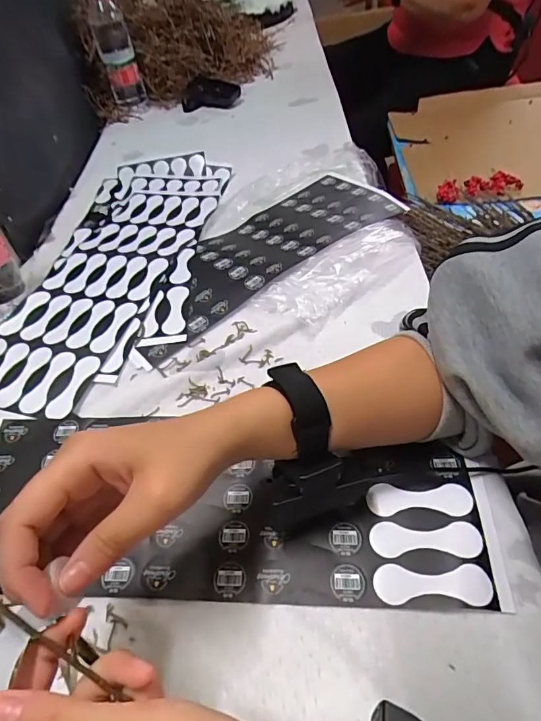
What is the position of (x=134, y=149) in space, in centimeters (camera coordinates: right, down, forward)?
(-24.9, -38.7, 84.2)

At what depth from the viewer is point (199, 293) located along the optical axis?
1.667ft

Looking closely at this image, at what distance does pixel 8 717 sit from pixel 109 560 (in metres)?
0.064

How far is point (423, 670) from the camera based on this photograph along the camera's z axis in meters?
0.275

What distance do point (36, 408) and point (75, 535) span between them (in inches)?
8.36

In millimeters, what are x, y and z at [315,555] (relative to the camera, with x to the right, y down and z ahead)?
(31, 137, 323)

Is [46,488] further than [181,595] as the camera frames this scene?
No

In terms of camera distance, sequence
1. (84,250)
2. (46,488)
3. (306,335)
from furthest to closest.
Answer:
1. (84,250)
2. (306,335)
3. (46,488)

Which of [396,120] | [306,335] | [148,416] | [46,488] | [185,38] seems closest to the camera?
[46,488]

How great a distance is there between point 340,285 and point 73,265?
0.331 metres

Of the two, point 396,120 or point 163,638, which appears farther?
point 396,120

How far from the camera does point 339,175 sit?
2.226 ft

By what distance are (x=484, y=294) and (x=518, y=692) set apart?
0.233 metres

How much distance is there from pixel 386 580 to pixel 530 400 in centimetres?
15.0

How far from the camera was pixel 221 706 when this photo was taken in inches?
10.63

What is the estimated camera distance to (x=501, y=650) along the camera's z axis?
10.98 inches

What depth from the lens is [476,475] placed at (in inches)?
13.60

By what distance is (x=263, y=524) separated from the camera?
1.102 ft

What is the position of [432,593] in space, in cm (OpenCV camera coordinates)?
(10.5, 15.1, 29.9)

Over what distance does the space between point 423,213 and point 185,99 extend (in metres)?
0.538

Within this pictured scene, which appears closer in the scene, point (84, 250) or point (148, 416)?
point (148, 416)

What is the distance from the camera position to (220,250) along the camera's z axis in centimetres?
56.5

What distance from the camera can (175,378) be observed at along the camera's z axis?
435 millimetres
